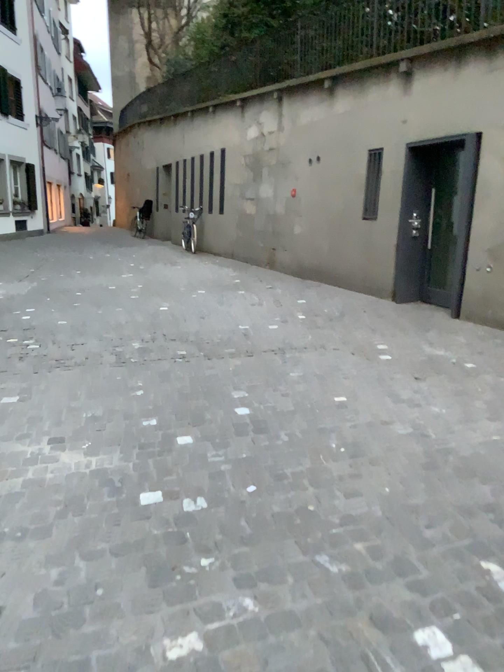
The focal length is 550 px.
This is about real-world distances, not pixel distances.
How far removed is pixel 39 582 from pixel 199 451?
1153 millimetres

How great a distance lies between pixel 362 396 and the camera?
148 inches

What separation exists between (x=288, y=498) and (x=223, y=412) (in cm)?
112

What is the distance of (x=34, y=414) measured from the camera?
3.51 meters

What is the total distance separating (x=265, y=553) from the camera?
2082 mm

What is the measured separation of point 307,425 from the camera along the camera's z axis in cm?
329

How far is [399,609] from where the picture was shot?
5.83ft

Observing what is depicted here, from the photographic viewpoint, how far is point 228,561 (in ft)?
6.69

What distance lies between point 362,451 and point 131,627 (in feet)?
5.17

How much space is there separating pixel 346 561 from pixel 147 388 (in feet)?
7.43

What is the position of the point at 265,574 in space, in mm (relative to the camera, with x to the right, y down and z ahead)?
(50, 870, 1960)

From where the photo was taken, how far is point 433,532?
2.19 m

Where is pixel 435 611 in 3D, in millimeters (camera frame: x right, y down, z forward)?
(588, 900, 1763)

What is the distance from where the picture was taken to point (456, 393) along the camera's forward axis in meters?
3.78

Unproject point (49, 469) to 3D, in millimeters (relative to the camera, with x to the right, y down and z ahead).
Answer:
(-1012, 711, 2791)

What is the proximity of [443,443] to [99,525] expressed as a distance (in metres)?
1.83

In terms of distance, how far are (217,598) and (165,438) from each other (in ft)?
4.51

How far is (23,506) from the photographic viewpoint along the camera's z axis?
2.46 metres
